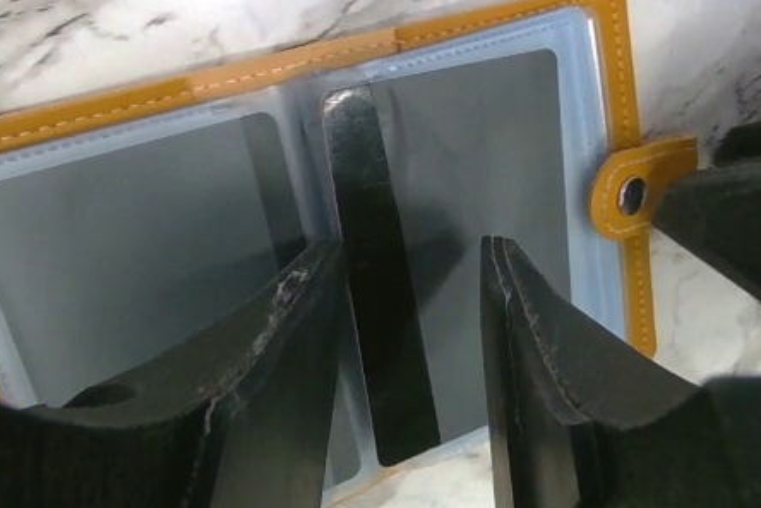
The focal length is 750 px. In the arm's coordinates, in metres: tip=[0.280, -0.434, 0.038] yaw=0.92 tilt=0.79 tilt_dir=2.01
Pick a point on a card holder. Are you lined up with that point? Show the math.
Card holder: at (69, 227)
Where the gripper would land if it went straight down: (395, 238)
Offset right in the picture ≈ -0.062 m
Offset up in the picture ≈ 0.008 m
Picture right, in the arm's axes = (cos(yaw), sin(yaw)) = (cos(0.92), sin(0.92)) = (0.606, 0.796)
Picture up, in the arm's axes = (-sin(yaw), cos(yaw)) = (-0.796, 0.606)
Move = offset right × picture right + offset up × picture up = -0.062 × (0.606, 0.796) + 0.008 × (-0.796, 0.606) = (-0.044, -0.045) m
Target = tip + move = (0.280, -0.434) + (-0.044, -0.045) = (0.236, -0.479) m
Distance to move = √((-0.044)² + (-0.045)²) = 0.063 m
Lined up (within 0.02 m)? 0.063 ≥ 0.02, so no
